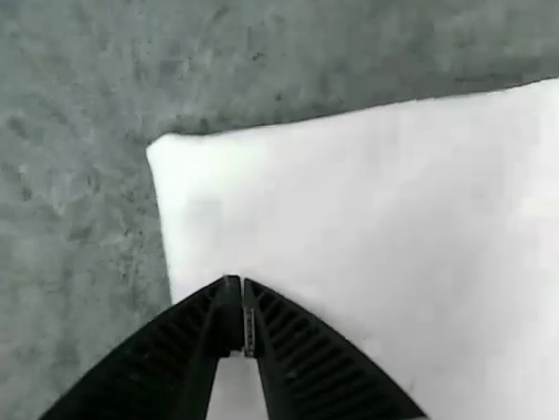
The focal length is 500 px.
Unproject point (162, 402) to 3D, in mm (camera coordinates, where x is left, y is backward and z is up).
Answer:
(20, -87, -33)

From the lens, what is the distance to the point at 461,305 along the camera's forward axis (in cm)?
14.2

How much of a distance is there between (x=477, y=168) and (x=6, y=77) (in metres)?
0.12

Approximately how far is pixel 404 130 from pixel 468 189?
0.079 ft

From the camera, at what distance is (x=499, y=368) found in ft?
0.47

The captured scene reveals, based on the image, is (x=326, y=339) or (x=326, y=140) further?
(x=326, y=140)

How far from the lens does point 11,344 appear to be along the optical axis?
0.13 m

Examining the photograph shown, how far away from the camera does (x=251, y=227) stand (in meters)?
0.13

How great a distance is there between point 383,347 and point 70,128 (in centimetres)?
10.1

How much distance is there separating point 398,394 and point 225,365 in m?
0.06

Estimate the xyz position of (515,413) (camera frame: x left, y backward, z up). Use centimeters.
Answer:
(-6.6, -14.3, -5.7)

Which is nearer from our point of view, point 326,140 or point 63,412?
point 63,412

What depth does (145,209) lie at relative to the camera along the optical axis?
5.14 inches

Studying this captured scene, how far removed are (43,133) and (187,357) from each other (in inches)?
2.67

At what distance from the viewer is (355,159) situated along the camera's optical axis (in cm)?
13.7

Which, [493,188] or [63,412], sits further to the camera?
[493,188]

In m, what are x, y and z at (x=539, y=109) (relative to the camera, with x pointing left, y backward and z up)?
(-0.072, -0.143, 0.028)

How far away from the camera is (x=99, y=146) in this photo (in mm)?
127

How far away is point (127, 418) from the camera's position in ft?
0.27

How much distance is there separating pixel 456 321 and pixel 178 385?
8.4 cm

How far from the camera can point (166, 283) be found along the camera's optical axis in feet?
0.44
